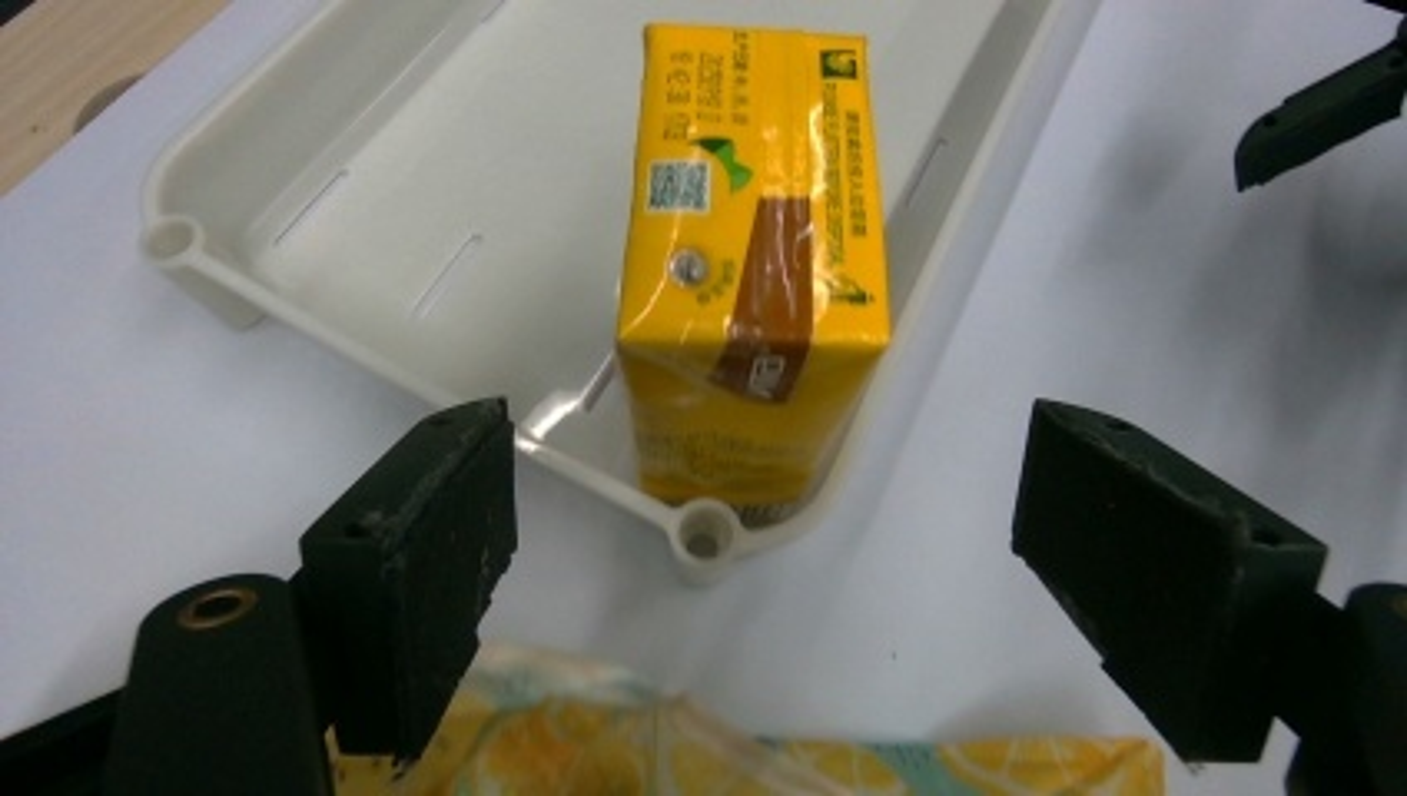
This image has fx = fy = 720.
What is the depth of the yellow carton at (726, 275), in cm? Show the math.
True size ≈ 3.9 cm
Opposite edges: (625, 275), (884, 275)
Apparent size = 884 − 625 = 259 px
Depth = focal length × true size ÷ apparent size = 720 × 3.9 ÷ 259 = 10.8 cm
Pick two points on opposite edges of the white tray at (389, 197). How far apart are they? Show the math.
True size ≈ 23.3 cm
Opposite edges: (190, 290), (967, 290)
Apparent size = 967 − 190 = 777 px
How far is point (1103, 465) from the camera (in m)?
0.081
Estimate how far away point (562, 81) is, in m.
0.265
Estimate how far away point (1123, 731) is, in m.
0.187
